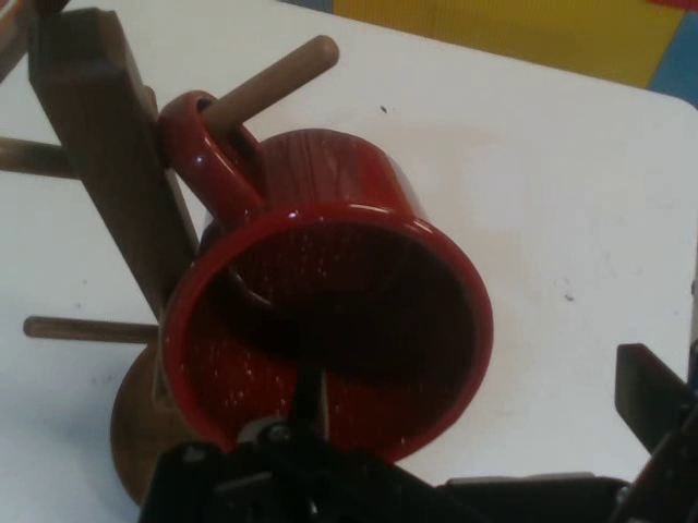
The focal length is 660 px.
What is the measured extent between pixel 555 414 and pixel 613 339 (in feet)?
0.249

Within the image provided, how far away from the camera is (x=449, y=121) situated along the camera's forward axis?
0.581 meters

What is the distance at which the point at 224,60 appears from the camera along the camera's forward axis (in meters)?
0.612

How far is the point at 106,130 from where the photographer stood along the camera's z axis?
0.168 metres

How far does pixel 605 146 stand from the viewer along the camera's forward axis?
570 millimetres

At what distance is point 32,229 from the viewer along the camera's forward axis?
1.686 ft

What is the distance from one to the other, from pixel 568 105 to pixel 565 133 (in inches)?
1.35

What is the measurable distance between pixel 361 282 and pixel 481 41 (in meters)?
0.763

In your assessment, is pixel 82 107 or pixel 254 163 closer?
pixel 82 107

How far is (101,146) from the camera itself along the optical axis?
0.172 m

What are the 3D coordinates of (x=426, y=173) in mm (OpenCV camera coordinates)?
(64, -73, 551)

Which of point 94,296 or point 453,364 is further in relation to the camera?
point 94,296

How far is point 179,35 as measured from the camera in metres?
0.628

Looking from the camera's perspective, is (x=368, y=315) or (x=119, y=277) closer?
(x=368, y=315)

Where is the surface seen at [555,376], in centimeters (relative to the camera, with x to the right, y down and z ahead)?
(14.3, 8.1, 46.0)

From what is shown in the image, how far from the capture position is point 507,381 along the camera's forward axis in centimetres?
45.7

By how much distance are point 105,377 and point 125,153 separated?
31.6 cm

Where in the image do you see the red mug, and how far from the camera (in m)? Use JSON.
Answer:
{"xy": [328, 316], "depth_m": 0.267}
